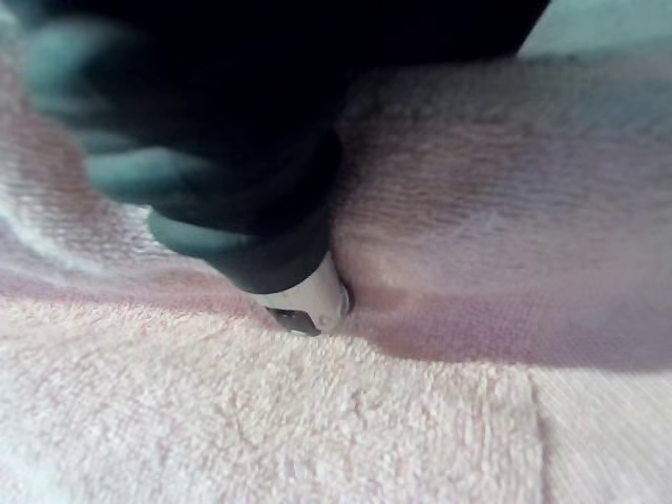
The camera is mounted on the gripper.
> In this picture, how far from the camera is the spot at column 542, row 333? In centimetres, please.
Approximately 13.0 centimetres.
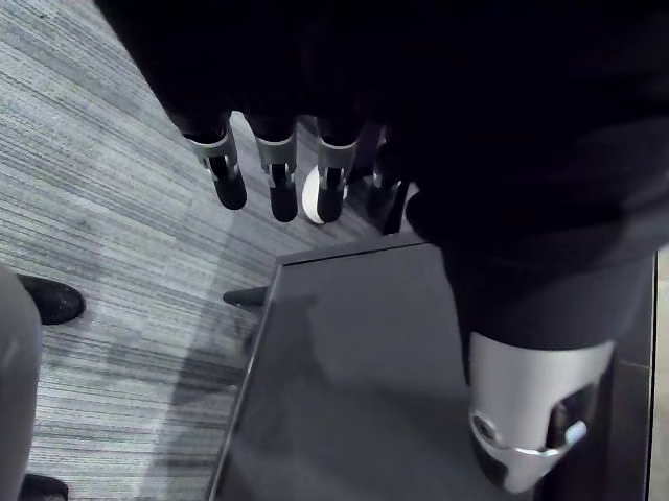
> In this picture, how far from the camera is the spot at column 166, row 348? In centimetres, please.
Approximately 60.1 centimetres.
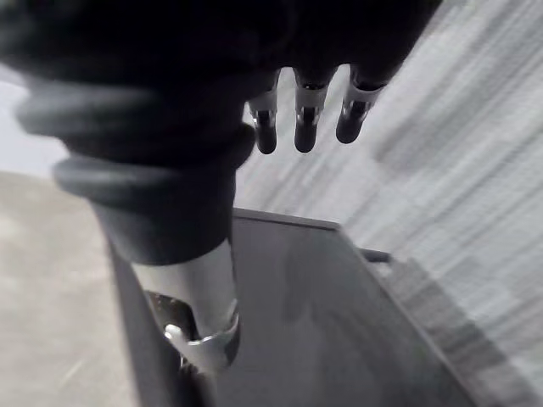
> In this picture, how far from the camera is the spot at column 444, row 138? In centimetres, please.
Approximately 65.4 centimetres.
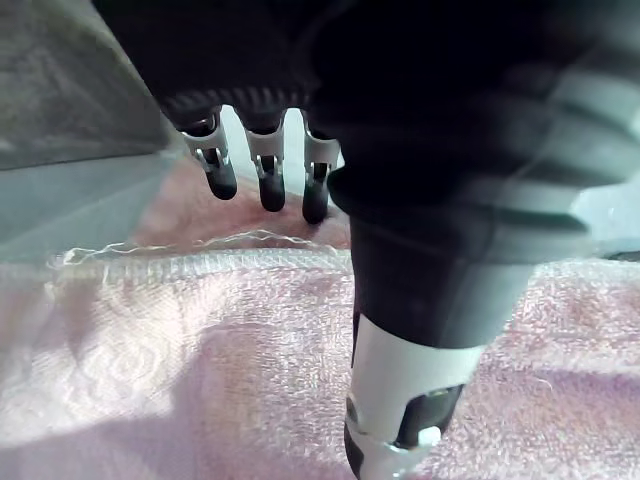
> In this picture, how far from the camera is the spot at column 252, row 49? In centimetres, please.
Approximately 6.2 centimetres.
